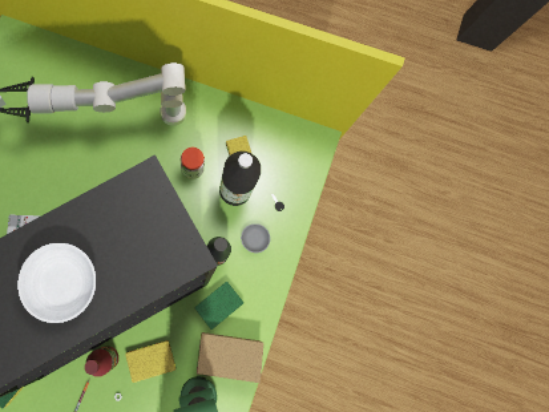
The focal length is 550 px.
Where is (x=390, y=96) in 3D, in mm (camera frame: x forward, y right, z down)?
(2591, 509, -501)

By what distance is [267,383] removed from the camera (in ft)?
7.486

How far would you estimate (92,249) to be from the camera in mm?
790

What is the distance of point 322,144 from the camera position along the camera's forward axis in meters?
1.568

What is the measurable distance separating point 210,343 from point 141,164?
2.117 feet

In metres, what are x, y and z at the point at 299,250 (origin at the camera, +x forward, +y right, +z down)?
(1.503, 0.060, 0.116)

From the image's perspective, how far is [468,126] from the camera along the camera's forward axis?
2613mm

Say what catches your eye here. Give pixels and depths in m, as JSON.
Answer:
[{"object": "bottle", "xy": [101, 362], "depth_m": 1.206}, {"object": "bowl", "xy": [255, 238], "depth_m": 1.488}, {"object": "box", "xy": [230, 358], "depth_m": 1.334}]

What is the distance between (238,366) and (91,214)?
0.674m

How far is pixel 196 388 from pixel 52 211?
2.282 feet

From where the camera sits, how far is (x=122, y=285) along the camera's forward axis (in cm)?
78.7

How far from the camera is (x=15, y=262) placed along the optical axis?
2.523 feet

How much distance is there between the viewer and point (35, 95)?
1.250 metres

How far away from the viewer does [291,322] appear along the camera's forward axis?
2340mm
